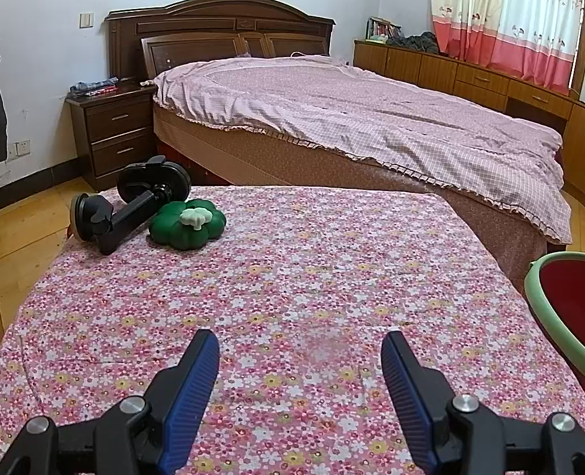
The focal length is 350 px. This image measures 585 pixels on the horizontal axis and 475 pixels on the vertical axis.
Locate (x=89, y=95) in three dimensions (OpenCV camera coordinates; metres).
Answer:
(-1.081, -0.761, 1.514)

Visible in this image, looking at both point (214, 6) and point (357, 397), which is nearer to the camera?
point (357, 397)

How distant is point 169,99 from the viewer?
1.607 m

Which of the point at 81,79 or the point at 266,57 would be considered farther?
the point at 266,57

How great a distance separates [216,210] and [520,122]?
2099 mm

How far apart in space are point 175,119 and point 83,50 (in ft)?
2.610

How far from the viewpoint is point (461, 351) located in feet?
0.926

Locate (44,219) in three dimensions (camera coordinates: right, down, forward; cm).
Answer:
(-126.5, -10.0, 145.1)

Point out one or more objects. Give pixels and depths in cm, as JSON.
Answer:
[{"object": "table", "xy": [250, 303], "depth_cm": 32.5}, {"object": "suction cup", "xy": [127, 207], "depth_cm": 39.3}, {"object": "pink floral cloth", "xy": [308, 303], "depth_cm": 33.1}]

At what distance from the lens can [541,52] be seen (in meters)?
2.296

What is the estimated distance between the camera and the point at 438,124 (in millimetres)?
1297

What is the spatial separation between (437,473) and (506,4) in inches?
148.74

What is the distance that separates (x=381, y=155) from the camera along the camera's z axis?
3.313 feet

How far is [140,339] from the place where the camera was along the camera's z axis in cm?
27.7

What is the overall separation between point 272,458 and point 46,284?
30.1 cm

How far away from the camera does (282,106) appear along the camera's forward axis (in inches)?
52.10

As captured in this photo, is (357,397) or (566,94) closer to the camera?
(357,397)

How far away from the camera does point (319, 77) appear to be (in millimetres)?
2063
